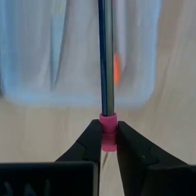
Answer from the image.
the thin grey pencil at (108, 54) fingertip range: 4.6 centimetres.
